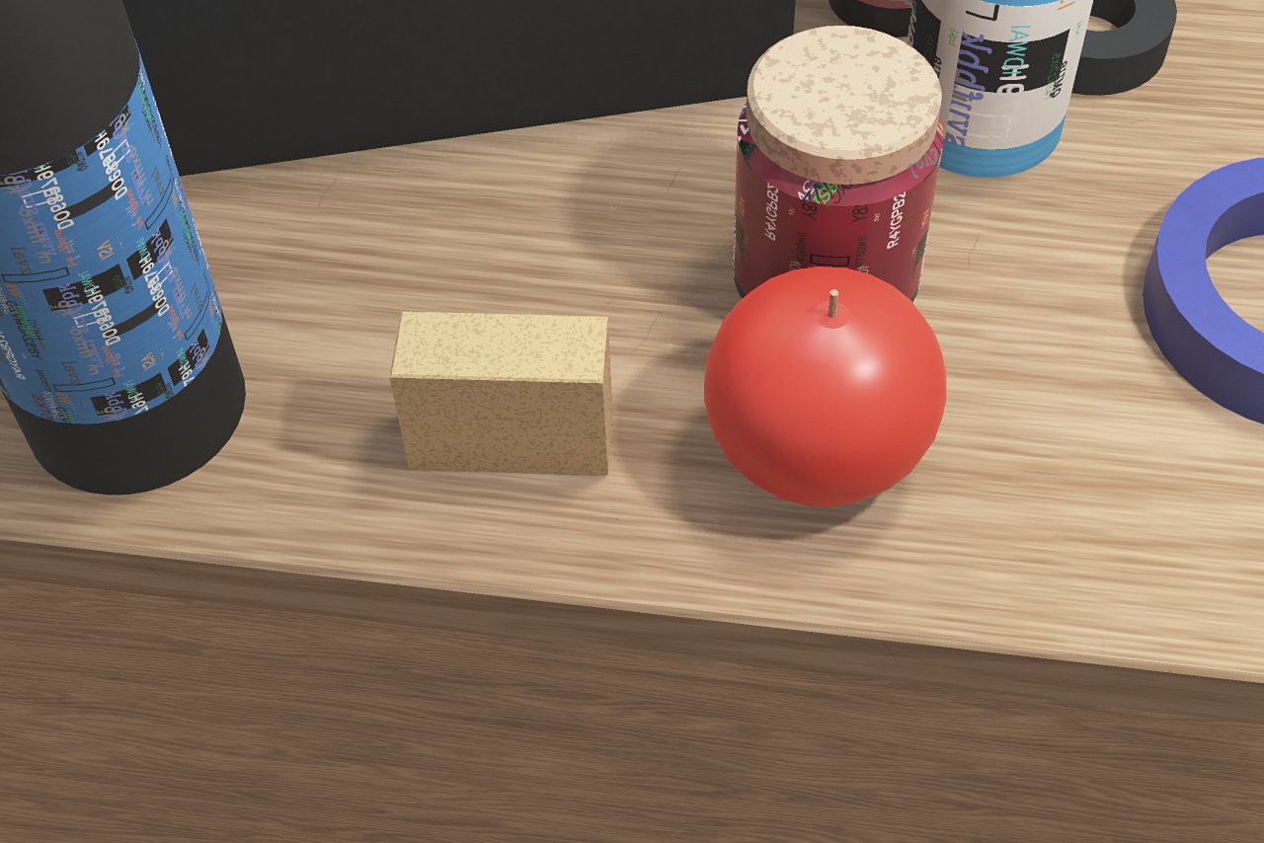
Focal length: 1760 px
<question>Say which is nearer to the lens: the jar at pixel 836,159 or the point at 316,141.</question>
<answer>the jar at pixel 836,159</answer>
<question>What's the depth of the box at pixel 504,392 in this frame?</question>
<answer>55.6 cm or so.</answer>
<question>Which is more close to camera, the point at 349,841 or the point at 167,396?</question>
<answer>The point at 167,396 is the nearer one.</answer>
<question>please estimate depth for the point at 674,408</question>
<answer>60.7 cm or so.</answer>
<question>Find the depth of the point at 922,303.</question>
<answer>Close to 63.3 cm.</answer>
